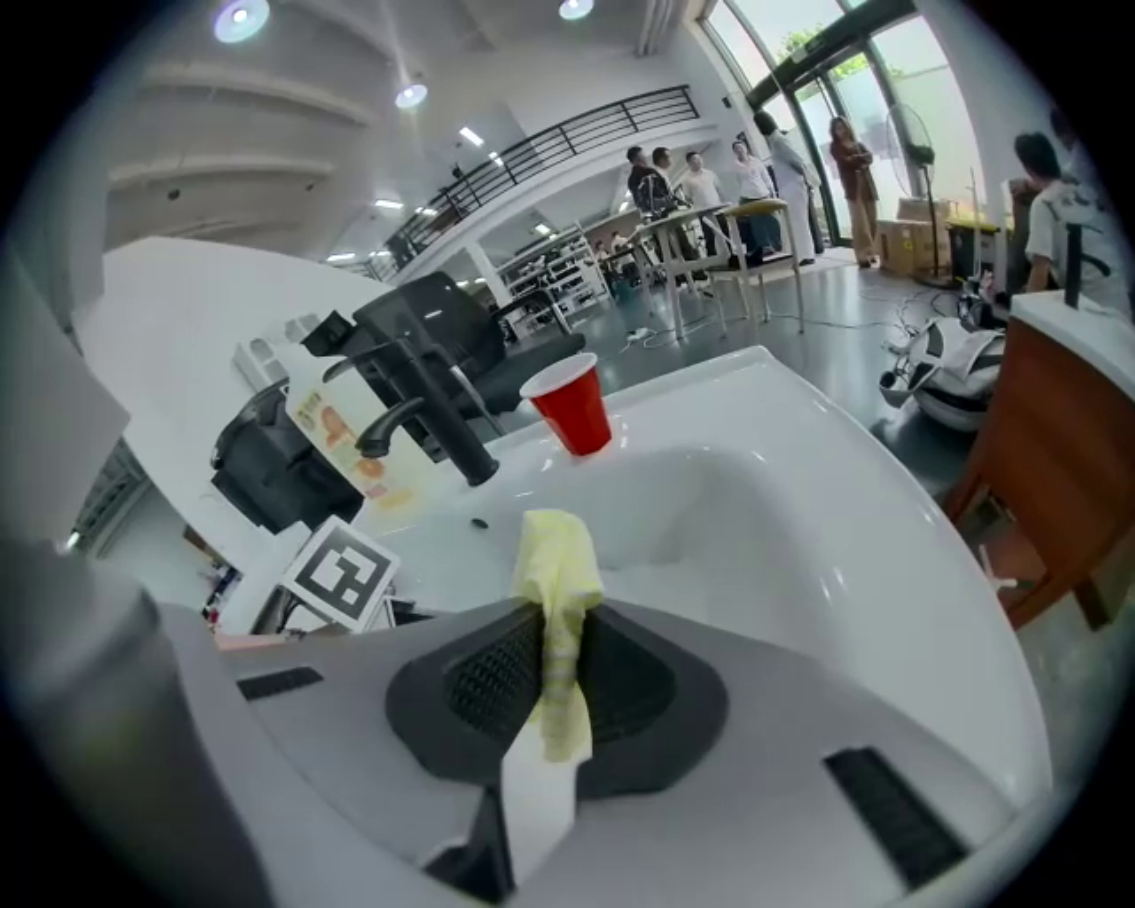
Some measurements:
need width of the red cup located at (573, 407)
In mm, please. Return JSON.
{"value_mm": 56}
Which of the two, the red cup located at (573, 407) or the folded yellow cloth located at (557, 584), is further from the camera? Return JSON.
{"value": "red cup"}
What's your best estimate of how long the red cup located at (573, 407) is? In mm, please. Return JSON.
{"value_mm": 93}
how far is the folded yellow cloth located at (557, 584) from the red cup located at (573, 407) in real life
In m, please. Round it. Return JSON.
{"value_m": 0.15}
